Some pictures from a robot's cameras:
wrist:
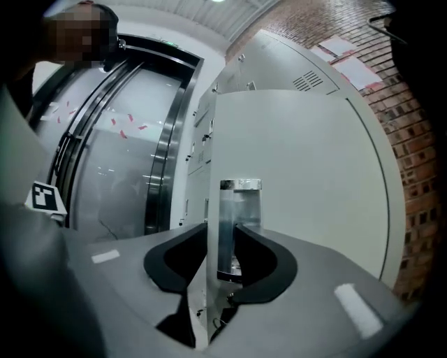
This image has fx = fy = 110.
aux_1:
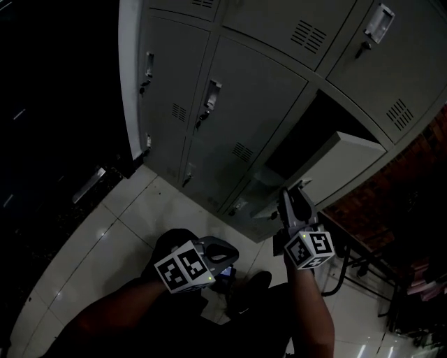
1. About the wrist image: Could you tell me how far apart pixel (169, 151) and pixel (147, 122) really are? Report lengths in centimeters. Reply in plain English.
Going straight from pixel (169, 151) to pixel (147, 122) covers 50.9 centimetres.
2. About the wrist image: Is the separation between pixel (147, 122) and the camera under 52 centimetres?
No.
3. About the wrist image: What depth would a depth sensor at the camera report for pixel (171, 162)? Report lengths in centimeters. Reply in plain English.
From the lens, pixel (171, 162) is about 72.8 centimetres away.
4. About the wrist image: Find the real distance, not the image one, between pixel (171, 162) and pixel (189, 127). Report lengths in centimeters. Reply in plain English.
Going straight from pixel (171, 162) to pixel (189, 127) covers 36.4 centimetres.
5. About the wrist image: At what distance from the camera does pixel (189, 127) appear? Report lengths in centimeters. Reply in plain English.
The depth at pixel (189, 127) is 85.9 centimetres.
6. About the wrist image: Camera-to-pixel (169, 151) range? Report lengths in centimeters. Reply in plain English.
The depth at pixel (169, 151) is 73.9 centimetres.
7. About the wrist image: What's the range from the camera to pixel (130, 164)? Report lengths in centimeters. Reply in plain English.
From where the picture was taken, pixel (130, 164) is about 70.8 centimetres away.
